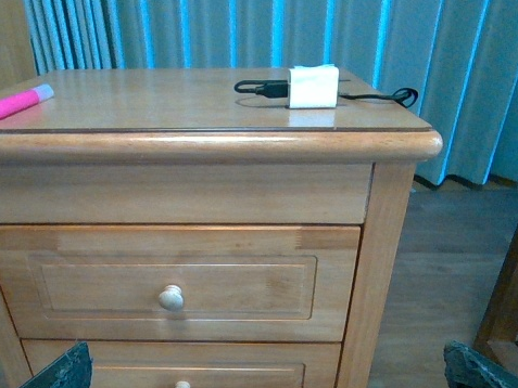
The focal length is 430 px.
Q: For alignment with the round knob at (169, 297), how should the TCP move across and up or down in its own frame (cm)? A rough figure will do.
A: Left 6 cm, down 18 cm.
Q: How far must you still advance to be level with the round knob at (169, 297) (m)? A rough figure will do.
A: 0.28 m.
